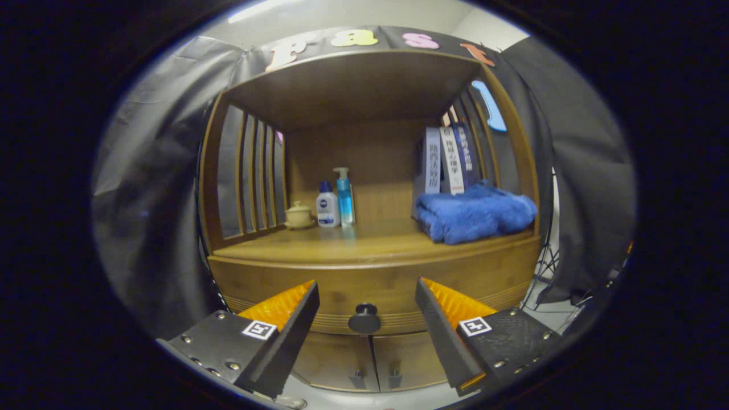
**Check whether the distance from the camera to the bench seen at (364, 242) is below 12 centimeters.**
no

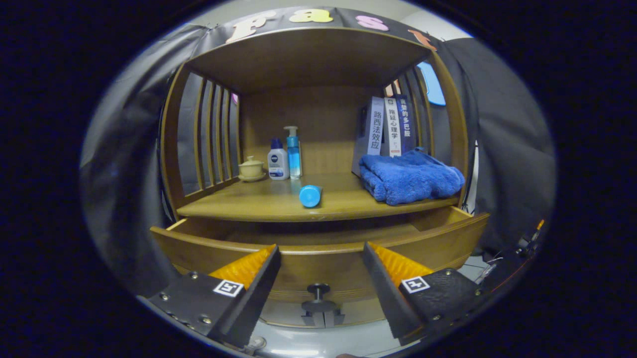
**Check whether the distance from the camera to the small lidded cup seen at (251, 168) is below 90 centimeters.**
yes

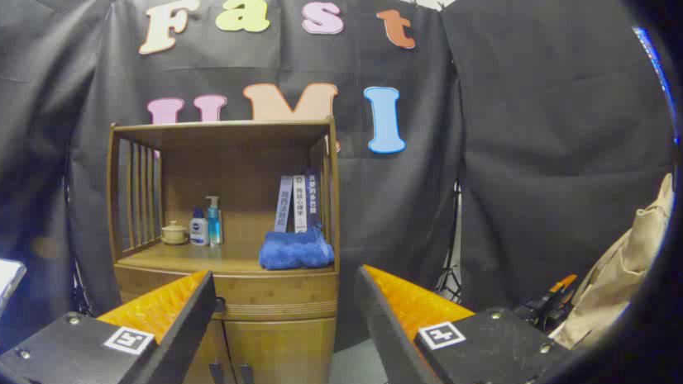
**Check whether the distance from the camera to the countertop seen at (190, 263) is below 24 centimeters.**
no

